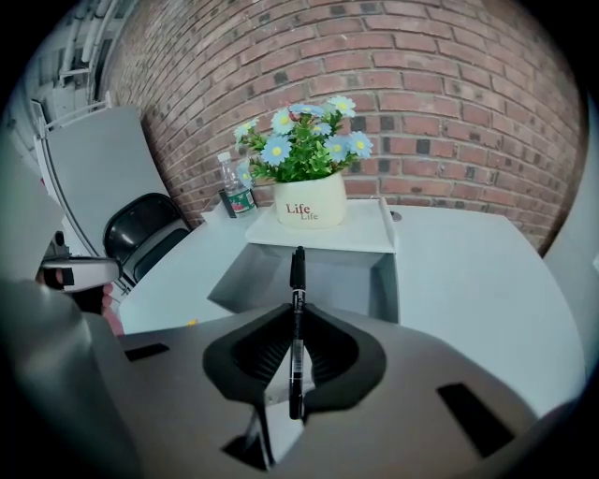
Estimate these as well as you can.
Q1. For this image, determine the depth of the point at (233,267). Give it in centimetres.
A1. ~21.5 centimetres

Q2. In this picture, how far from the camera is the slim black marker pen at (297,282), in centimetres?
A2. ~12.9 centimetres

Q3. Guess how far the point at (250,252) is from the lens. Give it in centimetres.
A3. ~24.8 centimetres

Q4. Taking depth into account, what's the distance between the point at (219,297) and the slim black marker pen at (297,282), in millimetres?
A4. ~141 millimetres

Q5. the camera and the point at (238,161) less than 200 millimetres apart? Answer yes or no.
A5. no

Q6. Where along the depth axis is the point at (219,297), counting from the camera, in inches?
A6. ~7.3 inches

